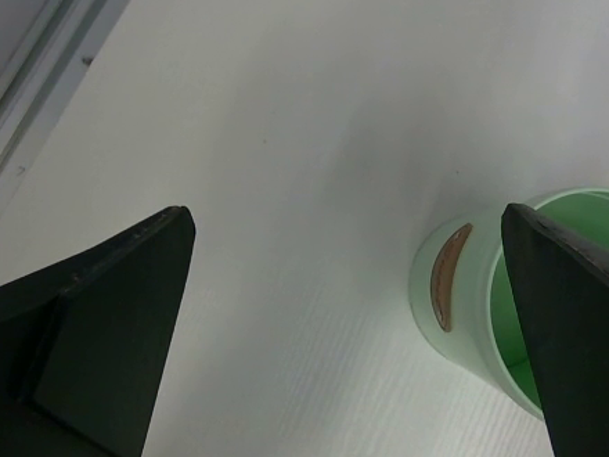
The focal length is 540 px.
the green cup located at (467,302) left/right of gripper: Right
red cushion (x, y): No red cushion in this image
